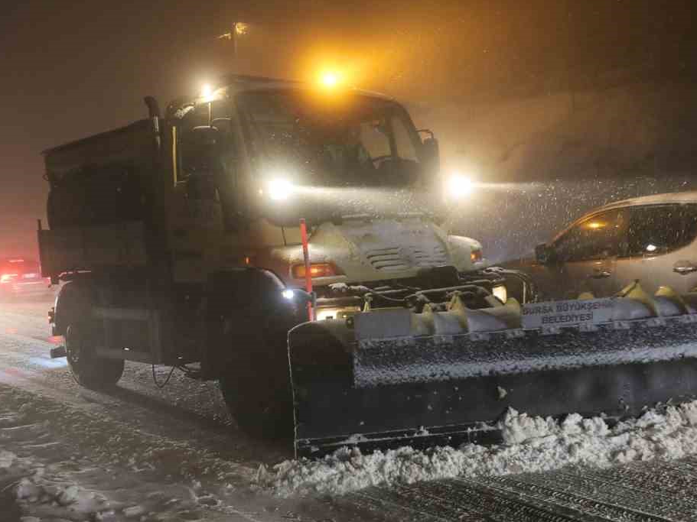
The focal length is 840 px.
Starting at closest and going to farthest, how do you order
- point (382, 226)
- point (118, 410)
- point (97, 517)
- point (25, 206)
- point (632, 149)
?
point (97, 517), point (382, 226), point (118, 410), point (632, 149), point (25, 206)

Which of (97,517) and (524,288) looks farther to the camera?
(524,288)

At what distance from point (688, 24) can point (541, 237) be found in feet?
35.2

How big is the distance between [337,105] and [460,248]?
5.56 feet

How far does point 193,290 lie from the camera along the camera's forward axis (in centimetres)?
740

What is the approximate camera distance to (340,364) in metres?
5.33

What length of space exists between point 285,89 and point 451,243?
1920mm

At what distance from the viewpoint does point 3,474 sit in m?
5.75

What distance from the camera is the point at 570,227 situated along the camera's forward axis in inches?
340

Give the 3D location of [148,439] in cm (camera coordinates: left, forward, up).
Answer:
(164, 701, -147)

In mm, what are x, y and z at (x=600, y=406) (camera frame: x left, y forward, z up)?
(-1707, 5534, -981)

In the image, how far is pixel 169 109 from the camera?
797cm

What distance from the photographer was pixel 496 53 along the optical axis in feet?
115

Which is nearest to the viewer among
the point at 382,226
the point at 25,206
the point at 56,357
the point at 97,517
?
the point at 97,517

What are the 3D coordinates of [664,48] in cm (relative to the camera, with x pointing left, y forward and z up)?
(-1169, 3075, 787)

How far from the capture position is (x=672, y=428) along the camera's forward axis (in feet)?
17.9

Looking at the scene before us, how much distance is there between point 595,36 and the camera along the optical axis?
32.2 m

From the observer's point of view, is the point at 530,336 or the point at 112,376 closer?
the point at 530,336

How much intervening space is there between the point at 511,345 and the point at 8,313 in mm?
19785

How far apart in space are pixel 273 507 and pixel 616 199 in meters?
24.0

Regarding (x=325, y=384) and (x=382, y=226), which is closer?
(x=325, y=384)

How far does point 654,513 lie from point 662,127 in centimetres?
2766

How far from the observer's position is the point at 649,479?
4878 mm
